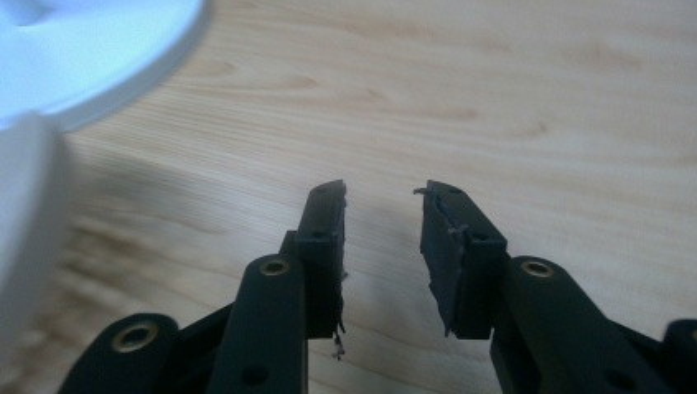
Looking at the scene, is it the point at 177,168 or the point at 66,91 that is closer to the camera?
the point at 177,168

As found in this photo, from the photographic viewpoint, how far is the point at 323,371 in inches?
4.59

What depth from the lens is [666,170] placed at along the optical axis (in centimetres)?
15.5

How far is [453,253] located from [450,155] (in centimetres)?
9.6

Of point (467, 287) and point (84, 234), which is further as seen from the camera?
point (84, 234)

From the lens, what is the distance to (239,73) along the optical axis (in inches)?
8.05

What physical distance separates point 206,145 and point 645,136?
0.209 m

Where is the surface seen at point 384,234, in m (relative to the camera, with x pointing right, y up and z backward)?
(0.015, -0.015, -0.143)

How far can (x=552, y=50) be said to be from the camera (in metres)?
0.205

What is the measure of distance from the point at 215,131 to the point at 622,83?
21.3cm

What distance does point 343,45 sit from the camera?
8.51 inches

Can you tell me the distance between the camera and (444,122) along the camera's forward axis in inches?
6.95

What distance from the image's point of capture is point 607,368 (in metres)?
0.048

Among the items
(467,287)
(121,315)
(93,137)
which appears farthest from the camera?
(93,137)

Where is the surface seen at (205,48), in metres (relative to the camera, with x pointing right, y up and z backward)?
(-0.088, 0.091, -0.219)

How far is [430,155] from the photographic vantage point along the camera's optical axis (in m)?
0.165

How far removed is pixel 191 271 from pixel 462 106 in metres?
0.147

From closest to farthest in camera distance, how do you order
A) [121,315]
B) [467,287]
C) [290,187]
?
[467,287] → [121,315] → [290,187]

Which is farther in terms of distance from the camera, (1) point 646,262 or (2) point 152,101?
(2) point 152,101

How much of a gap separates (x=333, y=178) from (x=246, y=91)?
7.8cm

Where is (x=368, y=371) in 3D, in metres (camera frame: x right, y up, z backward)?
(0.006, -0.057, -0.116)

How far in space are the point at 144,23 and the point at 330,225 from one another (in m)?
0.220

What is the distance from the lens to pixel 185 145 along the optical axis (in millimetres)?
175
